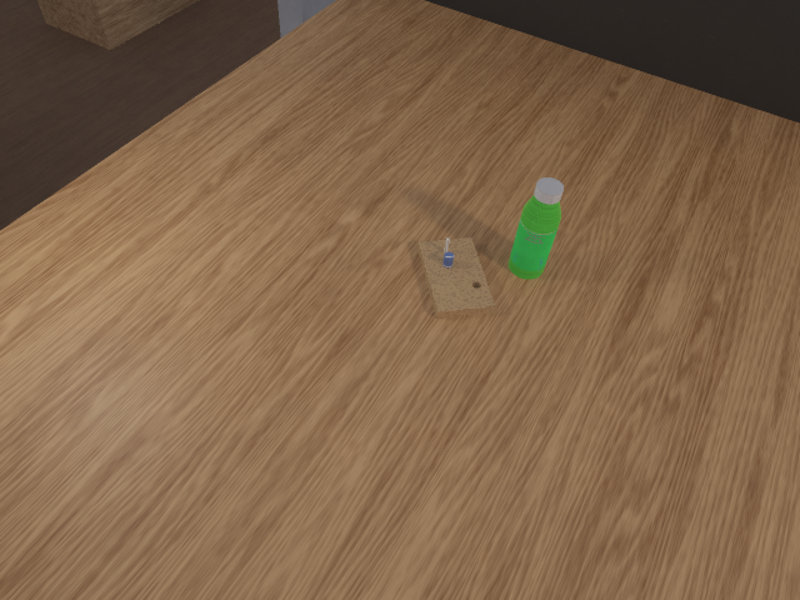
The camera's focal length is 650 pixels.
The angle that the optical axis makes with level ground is 50 deg.
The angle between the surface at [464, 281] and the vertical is 90 deg.
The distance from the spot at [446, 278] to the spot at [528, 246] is 0.10 meters.
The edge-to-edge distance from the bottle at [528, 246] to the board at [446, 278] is 0.04 meters.
